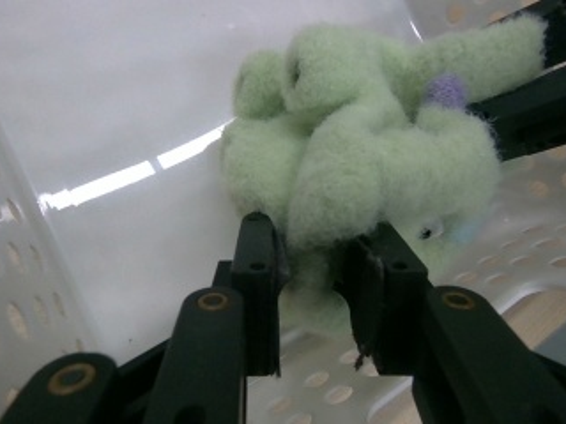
Pixel (319,271) and pixel (122,234): distance? (in inches) 3.3 inches
Pixel (87,149) and pixel (379,322): distance? (in inches) 4.7 inches
Pixel (124,112) and pixel (131,53): distance? (in inches) 1.0 inches
What's the distance from my viewpoint to pixel (122,234)? (in inches) 5.5 inches
